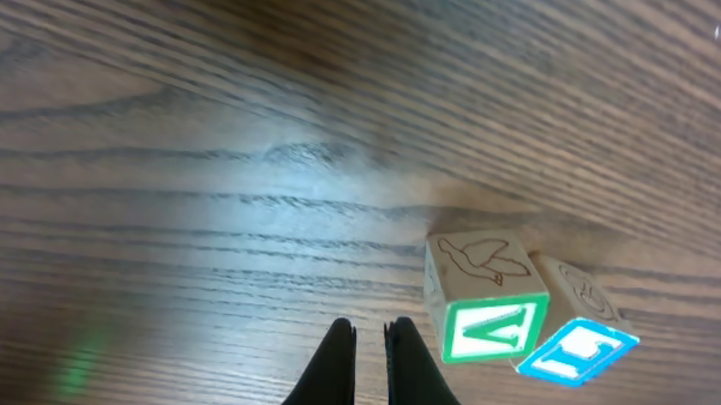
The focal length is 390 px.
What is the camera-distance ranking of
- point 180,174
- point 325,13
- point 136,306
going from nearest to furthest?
1. point 325,13
2. point 180,174
3. point 136,306

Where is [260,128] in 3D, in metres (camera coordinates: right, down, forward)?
(-0.027, -0.020, 0.108)

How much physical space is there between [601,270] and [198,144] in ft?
0.489

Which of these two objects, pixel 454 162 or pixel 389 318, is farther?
pixel 389 318

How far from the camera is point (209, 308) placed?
0.148 metres

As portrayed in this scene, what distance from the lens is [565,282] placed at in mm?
130

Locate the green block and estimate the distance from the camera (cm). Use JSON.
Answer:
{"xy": [484, 324], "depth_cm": 11.4}

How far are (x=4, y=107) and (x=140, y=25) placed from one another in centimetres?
4.5

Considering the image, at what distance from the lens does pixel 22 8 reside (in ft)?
0.292

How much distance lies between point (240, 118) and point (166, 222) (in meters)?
0.045

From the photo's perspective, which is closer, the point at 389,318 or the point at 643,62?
the point at 643,62

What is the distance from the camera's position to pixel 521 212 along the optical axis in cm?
12.9

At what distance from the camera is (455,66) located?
101mm

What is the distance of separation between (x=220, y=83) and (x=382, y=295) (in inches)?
3.65

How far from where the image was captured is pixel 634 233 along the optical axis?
13.7 cm

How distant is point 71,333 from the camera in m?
0.152

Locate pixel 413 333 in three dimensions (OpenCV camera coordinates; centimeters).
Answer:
(1.1, 2.8, 8.2)

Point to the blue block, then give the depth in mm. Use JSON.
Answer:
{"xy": [578, 351], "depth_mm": 125}

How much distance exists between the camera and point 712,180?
0.125m
